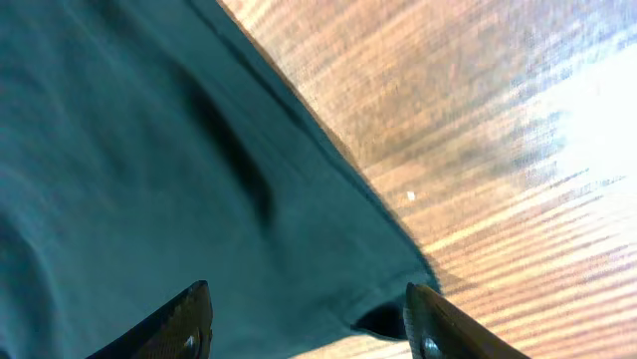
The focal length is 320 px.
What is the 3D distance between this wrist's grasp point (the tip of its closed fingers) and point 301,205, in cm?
6.2

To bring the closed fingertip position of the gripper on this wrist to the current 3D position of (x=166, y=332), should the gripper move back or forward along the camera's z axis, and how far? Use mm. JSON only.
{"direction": "back", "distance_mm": 29}

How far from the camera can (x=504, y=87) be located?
0.377ft

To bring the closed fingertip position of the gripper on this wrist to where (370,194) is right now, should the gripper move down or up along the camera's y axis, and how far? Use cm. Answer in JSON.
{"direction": "up", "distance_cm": 2.8}

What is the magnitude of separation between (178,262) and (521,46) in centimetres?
19.2

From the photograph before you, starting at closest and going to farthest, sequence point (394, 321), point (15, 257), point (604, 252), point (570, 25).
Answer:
point (570, 25) < point (604, 252) < point (394, 321) < point (15, 257)

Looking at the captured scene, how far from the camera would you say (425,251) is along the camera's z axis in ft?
0.494

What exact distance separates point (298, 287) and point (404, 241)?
0.211 ft

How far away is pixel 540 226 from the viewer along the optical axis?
135 millimetres

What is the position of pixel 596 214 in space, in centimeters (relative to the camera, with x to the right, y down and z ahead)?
(11.2, 1.5, 12.8)

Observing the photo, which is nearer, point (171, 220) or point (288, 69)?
point (288, 69)

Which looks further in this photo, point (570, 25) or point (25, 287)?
point (25, 287)

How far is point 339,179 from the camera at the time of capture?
143mm

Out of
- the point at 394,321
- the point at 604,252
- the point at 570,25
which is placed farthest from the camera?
the point at 394,321

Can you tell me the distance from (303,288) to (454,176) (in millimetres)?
98

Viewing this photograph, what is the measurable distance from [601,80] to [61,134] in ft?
0.767

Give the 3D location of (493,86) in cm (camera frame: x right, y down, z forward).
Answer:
(6.4, -3.3, 11.6)

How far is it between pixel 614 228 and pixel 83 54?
0.236 metres

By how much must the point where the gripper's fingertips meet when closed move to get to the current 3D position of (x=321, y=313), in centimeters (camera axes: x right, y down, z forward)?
(0.4, 4.1, 8.5)

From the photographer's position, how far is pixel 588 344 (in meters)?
0.155

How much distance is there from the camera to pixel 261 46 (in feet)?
0.411

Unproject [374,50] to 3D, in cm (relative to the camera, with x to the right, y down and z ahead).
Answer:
(2.2, -4.7, 11.8)

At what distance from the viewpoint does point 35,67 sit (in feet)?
0.490

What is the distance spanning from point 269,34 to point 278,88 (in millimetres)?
20

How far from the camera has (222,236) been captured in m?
0.171

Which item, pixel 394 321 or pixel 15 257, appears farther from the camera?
pixel 15 257

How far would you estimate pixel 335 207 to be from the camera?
149 millimetres
